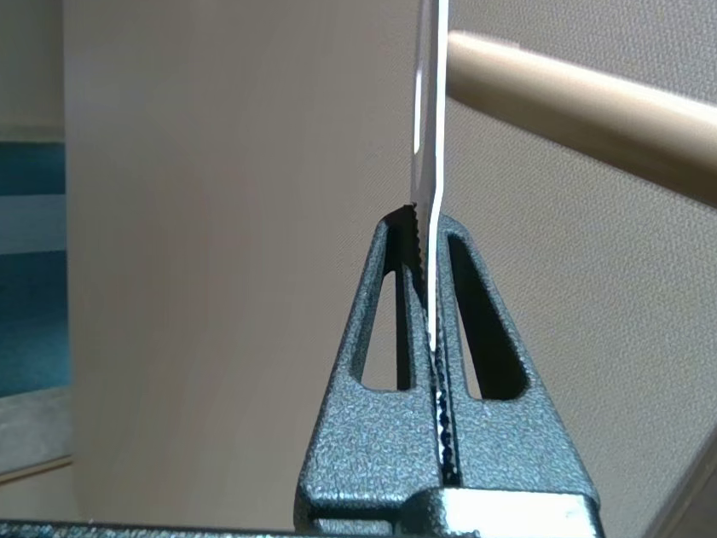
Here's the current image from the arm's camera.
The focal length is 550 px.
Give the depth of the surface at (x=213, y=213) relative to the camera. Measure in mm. 415 millimeters
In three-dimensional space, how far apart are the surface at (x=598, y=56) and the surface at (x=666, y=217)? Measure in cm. 5.6 centimeters
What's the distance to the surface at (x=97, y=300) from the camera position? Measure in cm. 73.1 centimeters
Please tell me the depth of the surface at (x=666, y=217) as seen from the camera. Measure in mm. 165 millimeters
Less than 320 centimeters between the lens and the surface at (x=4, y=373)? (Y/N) Y
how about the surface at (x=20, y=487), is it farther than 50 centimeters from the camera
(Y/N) Y
